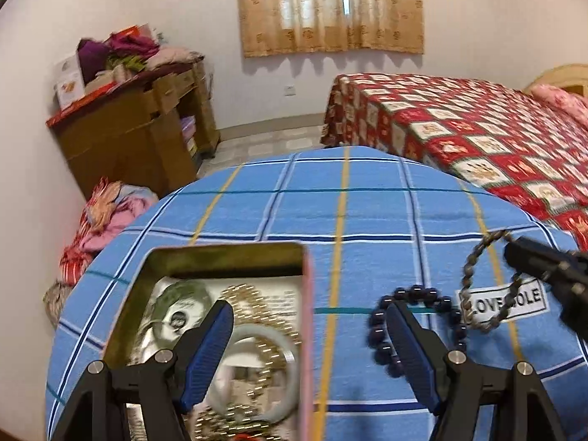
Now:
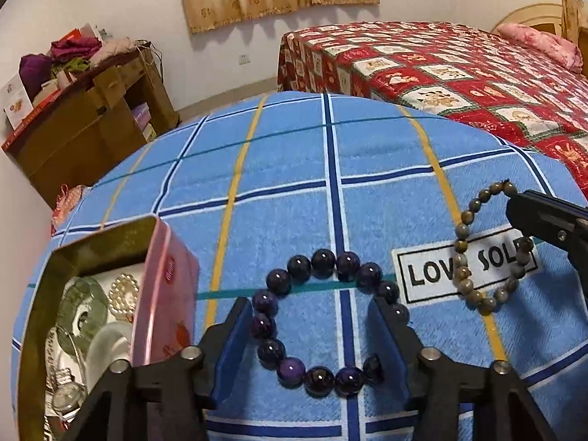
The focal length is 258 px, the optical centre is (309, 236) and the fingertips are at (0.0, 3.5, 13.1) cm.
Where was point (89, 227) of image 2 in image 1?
[178, 232]
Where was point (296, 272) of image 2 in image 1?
[398, 299]
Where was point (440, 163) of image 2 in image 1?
[488, 232]
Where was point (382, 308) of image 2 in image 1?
[452, 326]
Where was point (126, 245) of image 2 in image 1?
[237, 260]
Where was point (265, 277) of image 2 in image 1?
[377, 300]
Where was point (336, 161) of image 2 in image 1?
[418, 221]
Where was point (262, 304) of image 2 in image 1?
[378, 319]
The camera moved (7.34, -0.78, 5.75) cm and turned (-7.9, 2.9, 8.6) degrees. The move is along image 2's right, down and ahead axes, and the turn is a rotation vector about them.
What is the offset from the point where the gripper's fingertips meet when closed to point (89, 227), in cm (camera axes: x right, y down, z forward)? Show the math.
Match in image 1: (178, 232)
Lens distortion: too large to triangulate
Estimated depth ~ 20.5 cm
Right of the camera ~ -24.0 cm
Down from the camera ~ -1.0 cm
From the fingertips = (right, down, depth) - fingertips = (-24.0, -1.0, 20.5) - (0.0, 3.5, 13.1) = (-24.0, -4.5, 7.4) cm
If I closed now, would that point be between the fingertips? no
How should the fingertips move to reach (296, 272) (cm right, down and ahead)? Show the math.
Match in image 1: (398, 299)
Lens distortion: too large to triangulate
Estimated depth ~ 14.1 cm
Right of the camera = (x - centre x) * depth / focal length = (296 - 309) * 14.1 / 258 = -0.7 cm
Down from the camera = (y - centre y) * depth / focal length = (272 - 236) * 14.1 / 258 = 2.0 cm
From the fingertips = (right, down, depth) - fingertips = (-0.7, 2.0, 14.1) - (0.0, 3.5, 13.1) = (-0.7, -1.5, 1.0) cm
If I closed now, would that point be between the fingertips? maybe
